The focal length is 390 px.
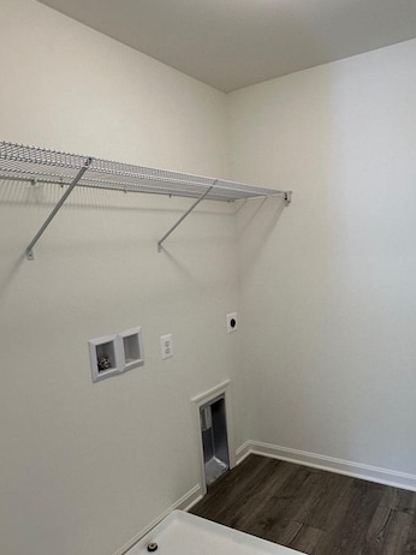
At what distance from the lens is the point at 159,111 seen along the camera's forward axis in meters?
2.22

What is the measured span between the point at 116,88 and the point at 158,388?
1549 millimetres

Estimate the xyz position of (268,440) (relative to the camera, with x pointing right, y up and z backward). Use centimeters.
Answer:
(46, -119, -276)

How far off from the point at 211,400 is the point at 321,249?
47.6 inches

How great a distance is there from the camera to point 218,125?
265 cm

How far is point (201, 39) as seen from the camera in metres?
2.01

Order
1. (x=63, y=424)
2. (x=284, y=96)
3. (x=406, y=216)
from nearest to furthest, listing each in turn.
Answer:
(x=63, y=424), (x=406, y=216), (x=284, y=96)

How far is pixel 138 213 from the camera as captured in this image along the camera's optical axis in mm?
2086

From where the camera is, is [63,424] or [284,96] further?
[284,96]

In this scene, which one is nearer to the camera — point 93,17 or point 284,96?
point 93,17

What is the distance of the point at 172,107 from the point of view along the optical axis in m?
2.30

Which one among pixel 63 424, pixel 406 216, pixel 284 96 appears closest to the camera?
pixel 63 424

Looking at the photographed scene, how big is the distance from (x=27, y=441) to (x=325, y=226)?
189cm

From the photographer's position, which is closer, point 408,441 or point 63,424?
point 63,424

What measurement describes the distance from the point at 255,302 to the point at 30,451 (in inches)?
63.0

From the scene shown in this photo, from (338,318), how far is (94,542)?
1730 mm

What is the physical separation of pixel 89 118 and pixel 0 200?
1.90ft

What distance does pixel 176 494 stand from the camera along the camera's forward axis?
2.24 m

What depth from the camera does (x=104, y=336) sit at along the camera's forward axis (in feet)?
6.29

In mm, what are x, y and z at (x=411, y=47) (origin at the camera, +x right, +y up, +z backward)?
(1118, 1248, -1998)

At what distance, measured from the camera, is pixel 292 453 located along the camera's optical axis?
8.66 ft

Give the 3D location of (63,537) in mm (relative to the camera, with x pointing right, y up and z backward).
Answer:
(-594, -1110, -1725)

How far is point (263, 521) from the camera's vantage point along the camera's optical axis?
6.81ft
